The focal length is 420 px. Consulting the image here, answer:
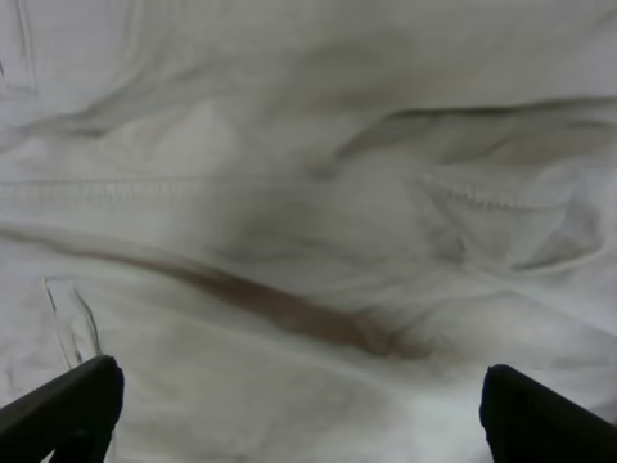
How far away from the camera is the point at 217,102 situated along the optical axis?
20.0 centimetres

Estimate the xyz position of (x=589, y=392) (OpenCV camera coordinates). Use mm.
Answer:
(143, 82, 212)

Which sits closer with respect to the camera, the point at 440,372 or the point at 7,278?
the point at 440,372

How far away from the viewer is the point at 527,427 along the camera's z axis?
78 millimetres

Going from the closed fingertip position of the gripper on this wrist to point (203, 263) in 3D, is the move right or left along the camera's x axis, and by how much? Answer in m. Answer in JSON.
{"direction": "left", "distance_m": 0.054}

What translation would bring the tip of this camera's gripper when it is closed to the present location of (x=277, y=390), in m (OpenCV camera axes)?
(-0.016, 0.057, 0.143)

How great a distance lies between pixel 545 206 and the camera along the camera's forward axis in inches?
7.54

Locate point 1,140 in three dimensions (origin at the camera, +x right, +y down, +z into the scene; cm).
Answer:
(-16.5, -4.9, 22.2)

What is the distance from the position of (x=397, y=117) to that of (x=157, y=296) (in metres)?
0.159

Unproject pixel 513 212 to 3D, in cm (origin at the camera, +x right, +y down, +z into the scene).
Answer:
(9.5, -0.9, 19.5)

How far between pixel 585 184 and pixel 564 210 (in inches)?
0.54

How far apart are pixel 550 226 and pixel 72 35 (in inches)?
9.69

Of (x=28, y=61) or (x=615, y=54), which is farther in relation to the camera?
(x=28, y=61)

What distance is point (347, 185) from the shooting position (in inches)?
7.96

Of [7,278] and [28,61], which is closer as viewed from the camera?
[28,61]

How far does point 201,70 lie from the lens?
0.197 metres

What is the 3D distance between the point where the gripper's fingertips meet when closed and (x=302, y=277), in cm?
12.4

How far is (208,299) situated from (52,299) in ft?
0.321

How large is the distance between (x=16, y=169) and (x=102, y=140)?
5.6 cm

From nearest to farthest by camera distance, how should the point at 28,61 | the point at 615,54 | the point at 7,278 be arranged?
the point at 615,54, the point at 28,61, the point at 7,278

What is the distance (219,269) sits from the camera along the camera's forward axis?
0.224 m

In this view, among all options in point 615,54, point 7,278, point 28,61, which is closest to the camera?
point 615,54

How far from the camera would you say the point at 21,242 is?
9.32 inches

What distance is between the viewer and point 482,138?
0.188 metres

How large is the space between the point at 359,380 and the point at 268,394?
54 mm

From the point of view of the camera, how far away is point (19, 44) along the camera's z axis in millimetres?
206

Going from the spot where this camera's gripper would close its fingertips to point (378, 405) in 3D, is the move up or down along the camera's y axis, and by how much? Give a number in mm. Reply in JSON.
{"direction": "down", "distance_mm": 63}
